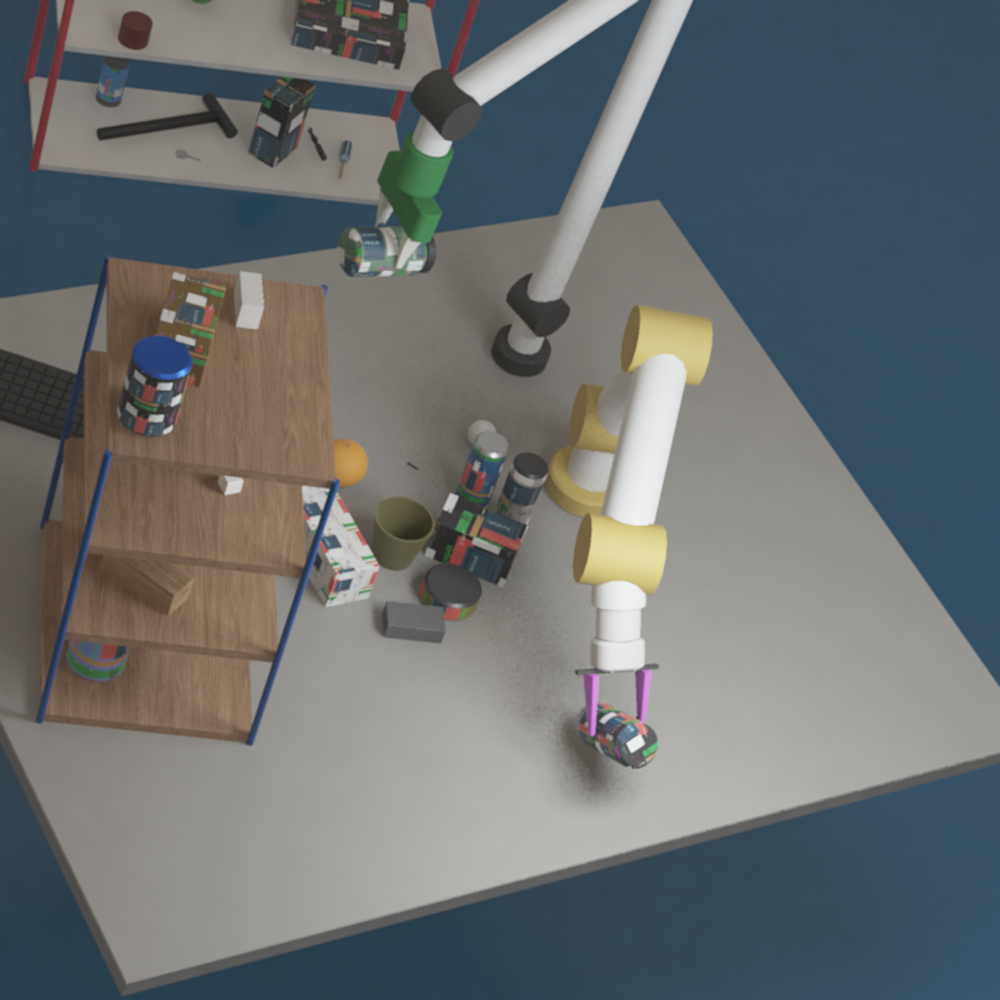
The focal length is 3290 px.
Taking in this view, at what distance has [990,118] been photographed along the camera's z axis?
726.9 cm

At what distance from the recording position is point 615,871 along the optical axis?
551.3cm

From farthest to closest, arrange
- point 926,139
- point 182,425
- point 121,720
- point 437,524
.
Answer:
1. point 926,139
2. point 437,524
3. point 121,720
4. point 182,425

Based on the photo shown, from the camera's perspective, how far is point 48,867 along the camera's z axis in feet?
17.105

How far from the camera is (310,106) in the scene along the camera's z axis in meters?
6.679

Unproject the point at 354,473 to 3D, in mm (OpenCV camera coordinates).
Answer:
(-212, -39, 4788)

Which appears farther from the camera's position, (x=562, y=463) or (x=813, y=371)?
(x=813, y=371)

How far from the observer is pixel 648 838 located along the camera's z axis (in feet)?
14.827

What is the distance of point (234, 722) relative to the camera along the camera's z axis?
444.7 cm

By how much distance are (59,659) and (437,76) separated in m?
0.943

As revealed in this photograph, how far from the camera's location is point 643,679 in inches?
177.44

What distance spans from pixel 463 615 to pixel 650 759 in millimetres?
394

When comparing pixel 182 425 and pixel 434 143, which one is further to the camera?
pixel 434 143

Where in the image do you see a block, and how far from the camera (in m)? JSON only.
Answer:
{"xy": [248, 300], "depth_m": 4.212}

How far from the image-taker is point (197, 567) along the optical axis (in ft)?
14.406

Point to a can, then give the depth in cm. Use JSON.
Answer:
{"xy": [483, 468], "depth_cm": 478.1}

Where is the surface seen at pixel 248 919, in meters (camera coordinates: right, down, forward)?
(-0.325, 0.541, 4.248)

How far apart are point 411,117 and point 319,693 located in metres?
2.437

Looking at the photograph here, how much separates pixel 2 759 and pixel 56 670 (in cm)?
95.2
